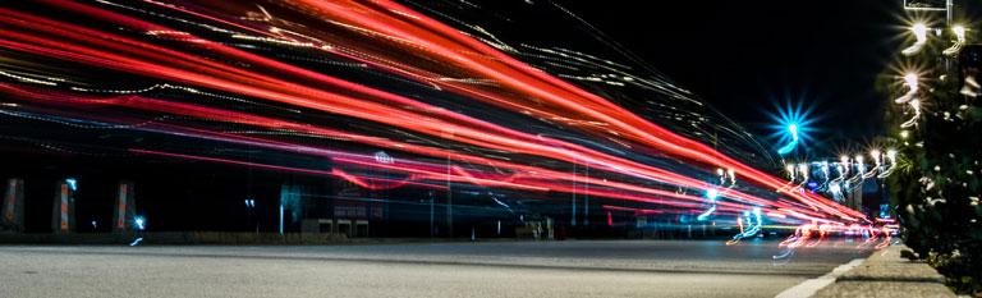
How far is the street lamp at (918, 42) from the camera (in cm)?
984.4
